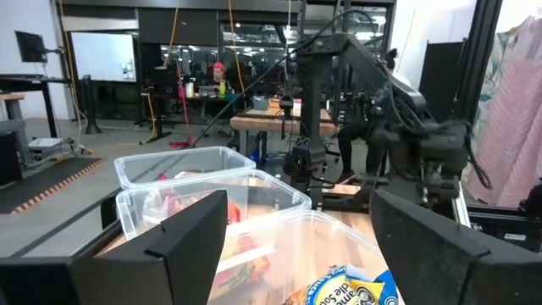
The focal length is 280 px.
how much do i slide the jaws over and up or down so they're lined up on the blue-and-yellow noodle packet Answer: Move 66 mm to the right and 178 mm down.
How far forward is the blue-and-yellow noodle packet, measured from the fingertips along where the gripper points? Answer: Approximately 128 mm.
